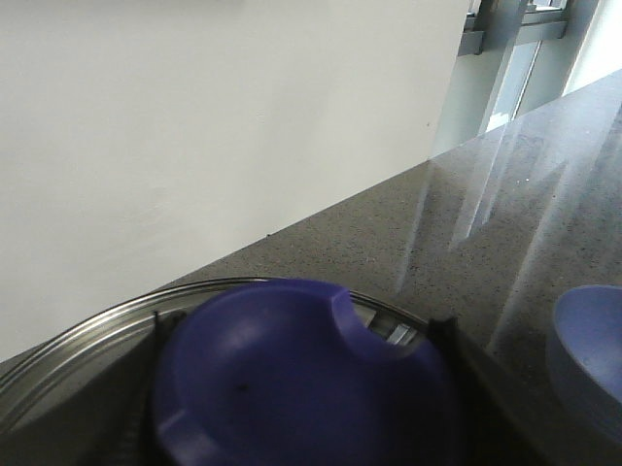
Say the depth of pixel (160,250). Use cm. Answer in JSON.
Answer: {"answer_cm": 40.9}
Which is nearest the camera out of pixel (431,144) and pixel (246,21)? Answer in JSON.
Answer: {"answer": "pixel (246,21)"}
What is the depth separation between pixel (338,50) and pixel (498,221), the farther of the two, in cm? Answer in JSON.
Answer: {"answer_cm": 13.7}
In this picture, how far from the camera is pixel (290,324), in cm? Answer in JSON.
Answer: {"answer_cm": 10.6}
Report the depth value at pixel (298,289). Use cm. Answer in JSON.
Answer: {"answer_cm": 11.0}
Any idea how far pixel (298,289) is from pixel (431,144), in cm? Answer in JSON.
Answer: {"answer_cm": 67.2}
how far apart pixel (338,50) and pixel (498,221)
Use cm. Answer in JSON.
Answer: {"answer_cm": 30.3}
